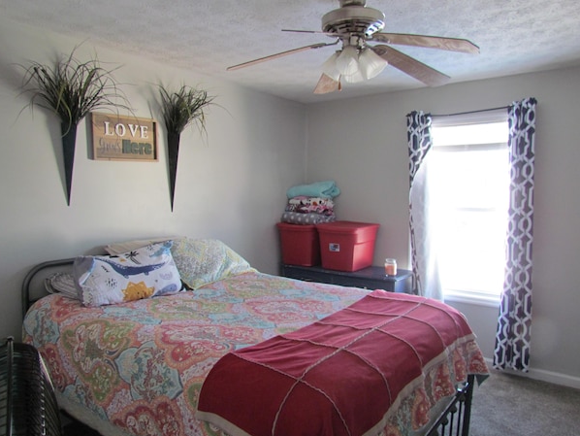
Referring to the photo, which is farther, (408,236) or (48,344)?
(408,236)

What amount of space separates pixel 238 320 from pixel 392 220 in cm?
232

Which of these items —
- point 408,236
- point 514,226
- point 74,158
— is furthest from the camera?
point 408,236

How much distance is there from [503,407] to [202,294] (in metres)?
2.20

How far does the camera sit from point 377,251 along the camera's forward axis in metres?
4.19

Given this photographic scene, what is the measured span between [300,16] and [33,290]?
7.19ft

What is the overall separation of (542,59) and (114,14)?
2.79 metres

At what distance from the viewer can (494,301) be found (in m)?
3.60

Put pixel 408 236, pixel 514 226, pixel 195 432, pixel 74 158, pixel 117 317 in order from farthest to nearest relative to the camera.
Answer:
pixel 408 236 > pixel 514 226 > pixel 74 158 > pixel 117 317 > pixel 195 432

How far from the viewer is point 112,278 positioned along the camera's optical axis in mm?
2444

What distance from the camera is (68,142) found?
2620 millimetres

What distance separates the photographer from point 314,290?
2.79 metres

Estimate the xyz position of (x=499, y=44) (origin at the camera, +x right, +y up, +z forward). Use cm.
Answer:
(131, 108, 267)

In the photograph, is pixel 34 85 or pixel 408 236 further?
pixel 408 236

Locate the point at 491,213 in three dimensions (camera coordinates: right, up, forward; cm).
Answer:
(171, 4, 366)

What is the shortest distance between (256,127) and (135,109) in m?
1.28

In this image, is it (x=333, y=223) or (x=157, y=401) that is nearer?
(x=157, y=401)

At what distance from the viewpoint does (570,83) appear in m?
3.19

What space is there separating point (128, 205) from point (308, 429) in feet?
7.20

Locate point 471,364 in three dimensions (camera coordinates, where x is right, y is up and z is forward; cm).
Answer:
(98, -79, 230)

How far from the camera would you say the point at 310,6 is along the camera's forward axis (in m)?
2.09

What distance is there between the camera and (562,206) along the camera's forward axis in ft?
10.7

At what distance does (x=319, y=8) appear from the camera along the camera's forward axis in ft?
6.92
